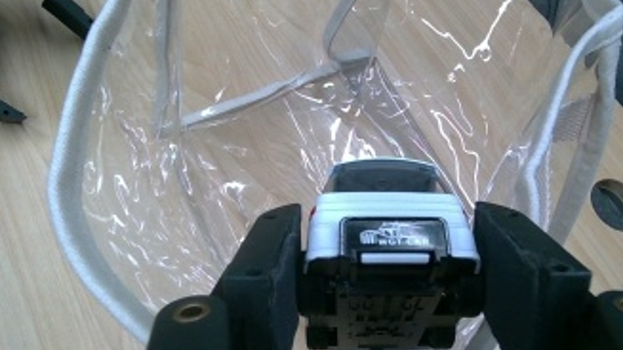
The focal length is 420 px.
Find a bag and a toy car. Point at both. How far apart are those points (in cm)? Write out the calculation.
Bag: at (258, 78), depth ≈ 34.9 cm
Toy car: at (389, 282), depth ≈ 9.0 cm
Offset across the image ≈ 15.2 cm
Depth offset = 34.9 - 9.0 = 25.9 cm
Straight-line distance = √(offset across the image² + depth offset²) = √(15.2² + 25.9²) = 30.0 cm
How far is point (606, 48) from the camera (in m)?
0.155
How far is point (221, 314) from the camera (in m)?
0.065
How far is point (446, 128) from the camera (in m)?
0.358
